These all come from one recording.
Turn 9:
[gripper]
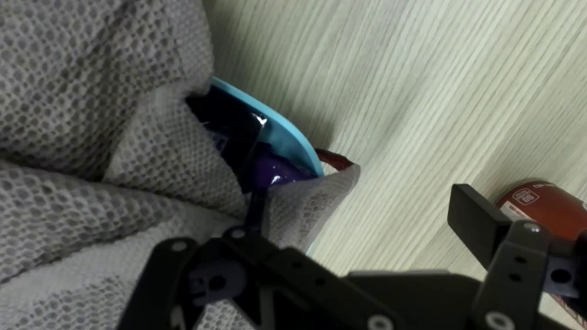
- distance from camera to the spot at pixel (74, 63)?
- Roughly 13.8 centimetres.
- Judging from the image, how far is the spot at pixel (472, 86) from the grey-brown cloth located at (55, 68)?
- My estimate is 21.5 centimetres.
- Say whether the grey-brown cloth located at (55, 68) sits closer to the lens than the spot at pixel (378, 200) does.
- Yes
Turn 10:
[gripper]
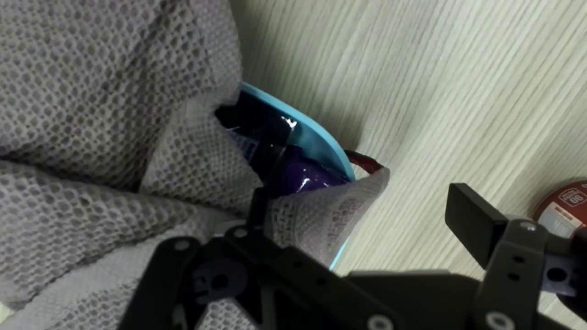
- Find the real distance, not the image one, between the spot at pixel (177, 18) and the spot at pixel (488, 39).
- Roughly 15.8 centimetres in a straight line.
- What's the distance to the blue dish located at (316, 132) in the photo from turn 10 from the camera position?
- About 17.1 centimetres from the camera.
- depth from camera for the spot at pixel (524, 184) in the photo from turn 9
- About 23.3 centimetres.
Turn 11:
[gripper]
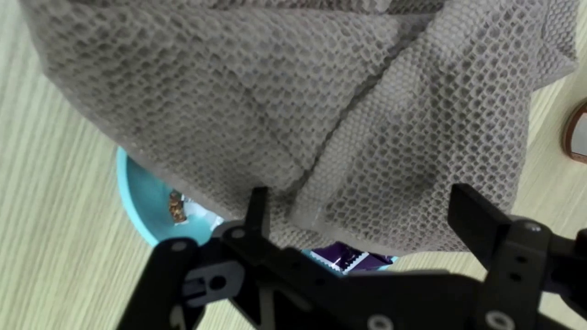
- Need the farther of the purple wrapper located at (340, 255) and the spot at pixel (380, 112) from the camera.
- The purple wrapper located at (340, 255), I'd say.
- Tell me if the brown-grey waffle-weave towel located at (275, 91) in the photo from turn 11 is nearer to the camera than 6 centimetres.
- No
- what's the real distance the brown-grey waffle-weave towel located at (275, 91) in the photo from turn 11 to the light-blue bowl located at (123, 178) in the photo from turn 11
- About 8.0 centimetres apart.
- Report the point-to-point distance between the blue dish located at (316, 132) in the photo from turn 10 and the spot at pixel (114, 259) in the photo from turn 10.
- About 11.0 centimetres, straight-line.
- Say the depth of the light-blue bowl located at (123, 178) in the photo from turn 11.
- About 15.1 centimetres.
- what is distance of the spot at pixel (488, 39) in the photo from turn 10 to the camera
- 18.0 centimetres.
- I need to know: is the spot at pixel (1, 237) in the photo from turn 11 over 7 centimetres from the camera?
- Yes
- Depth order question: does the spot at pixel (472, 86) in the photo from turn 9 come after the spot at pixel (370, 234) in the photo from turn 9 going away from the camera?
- No
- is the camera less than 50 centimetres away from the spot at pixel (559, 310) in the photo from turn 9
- Yes
